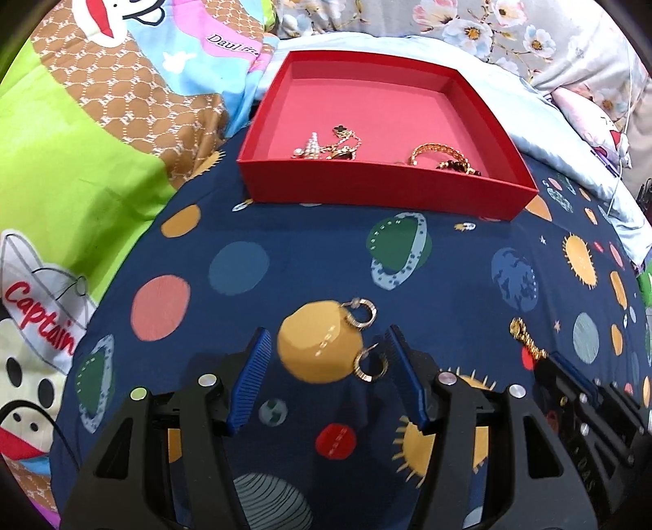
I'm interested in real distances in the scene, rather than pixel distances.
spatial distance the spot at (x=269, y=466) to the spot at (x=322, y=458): 2.6 cm
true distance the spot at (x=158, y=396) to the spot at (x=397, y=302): 13.1 cm
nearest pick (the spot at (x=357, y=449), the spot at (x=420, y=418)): the spot at (x=420, y=418)
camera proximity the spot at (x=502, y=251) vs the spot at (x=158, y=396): the spot at (x=158, y=396)
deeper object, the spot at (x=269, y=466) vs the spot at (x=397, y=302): the spot at (x=397, y=302)
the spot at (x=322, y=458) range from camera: 9.4 cm
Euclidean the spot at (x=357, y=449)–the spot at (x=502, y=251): 17.4 cm
